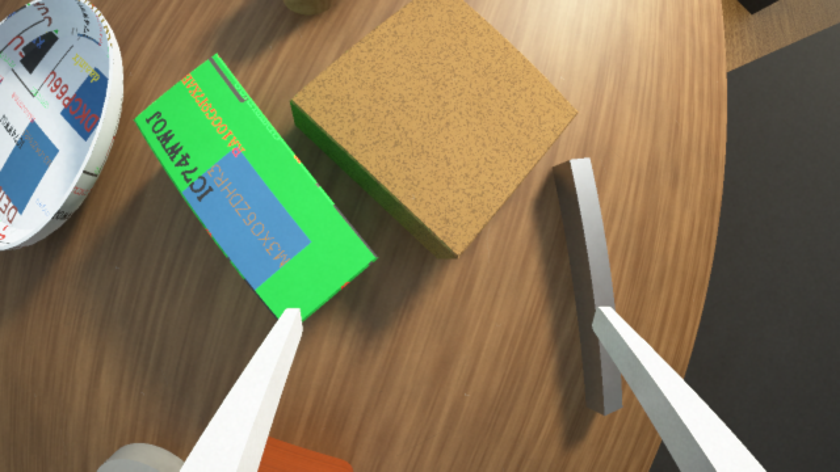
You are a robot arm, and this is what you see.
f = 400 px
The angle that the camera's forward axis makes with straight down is 13 deg.
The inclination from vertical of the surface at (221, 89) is 90 deg.
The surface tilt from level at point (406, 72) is 0 deg.
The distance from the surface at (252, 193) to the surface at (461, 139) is 3.2 inches.
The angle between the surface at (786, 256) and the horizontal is 90 deg.
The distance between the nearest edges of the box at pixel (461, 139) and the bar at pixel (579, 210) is 0.6 inches.
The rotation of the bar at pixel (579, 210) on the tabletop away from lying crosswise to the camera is 79 deg.
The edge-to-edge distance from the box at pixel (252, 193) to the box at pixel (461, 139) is 0.5 inches.
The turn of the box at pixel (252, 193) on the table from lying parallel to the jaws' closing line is 49 deg.
